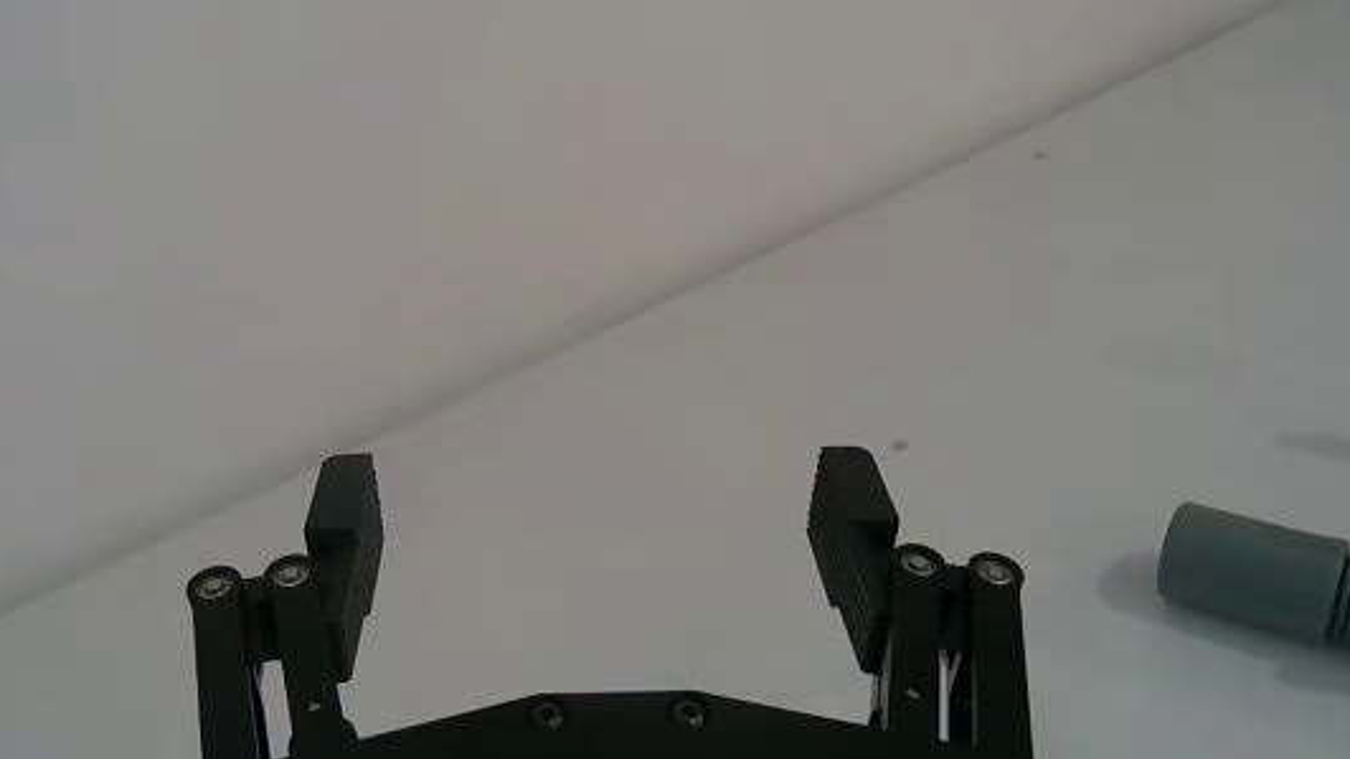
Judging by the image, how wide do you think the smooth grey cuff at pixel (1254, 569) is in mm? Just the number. 25
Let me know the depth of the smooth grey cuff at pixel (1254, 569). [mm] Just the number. 243
